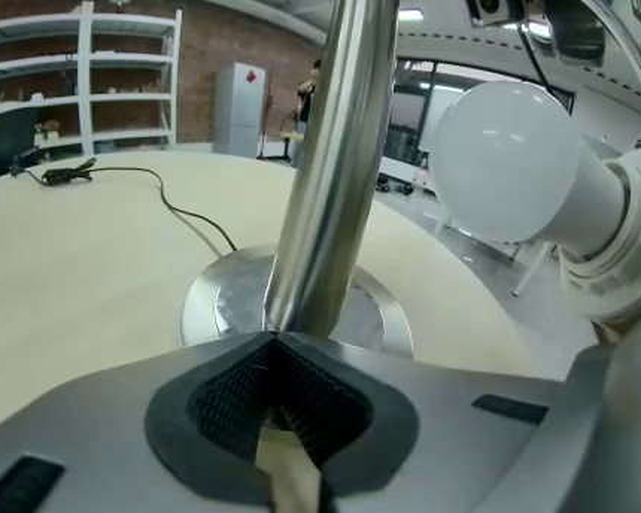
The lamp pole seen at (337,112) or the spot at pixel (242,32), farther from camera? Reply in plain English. Of the lamp pole seen at (337,112) and the spot at pixel (242,32), the one sitting further away is the spot at pixel (242,32).
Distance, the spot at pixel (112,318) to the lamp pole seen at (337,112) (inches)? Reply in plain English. The distance separating the spot at pixel (112,318) and the lamp pole seen at (337,112) is roughly 7.3 in.
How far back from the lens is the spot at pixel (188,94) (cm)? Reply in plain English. The camera sees the spot at pixel (188,94) at a depth of 224.0 cm.
